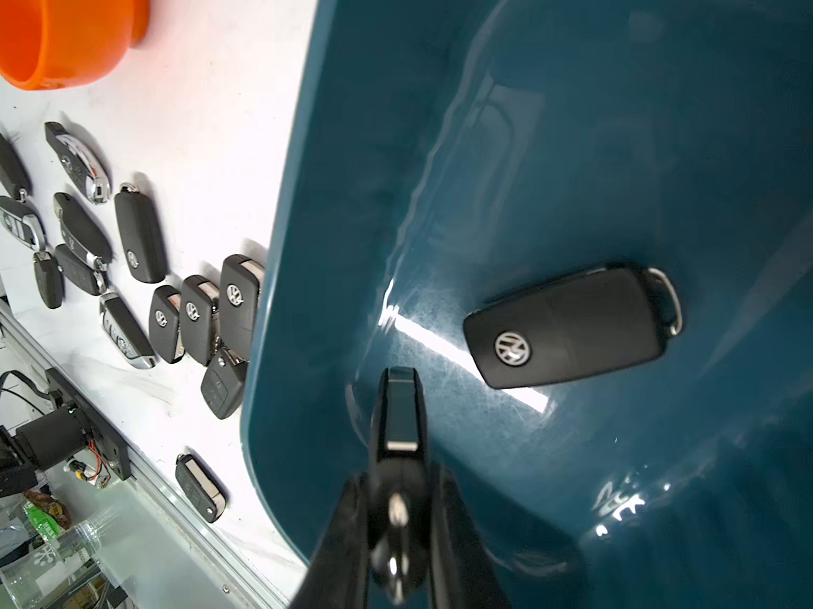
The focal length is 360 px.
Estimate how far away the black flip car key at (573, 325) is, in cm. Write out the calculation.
Physical size ≈ 3.3 cm
Edges: (561, 277), (586, 377)
Size in the image = √((586 − 561)² + (377 − 277)²) = 103 px
Depth = focal length × physical size / size in the image = 360 × 3.3 / 103 = 11.5 cm
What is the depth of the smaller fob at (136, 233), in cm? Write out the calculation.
Physical size ≈ 3.1 cm
Edges: (120, 237), (159, 228)
Size in the image = √((159 − 120)² + (237 − 228)²) = 40 px
Depth = focal length × physical size / size in the image = 360 × 3.1 / 40 = 27.9 cm
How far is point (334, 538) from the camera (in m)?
0.064
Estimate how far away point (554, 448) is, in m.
0.154
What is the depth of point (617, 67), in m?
0.107
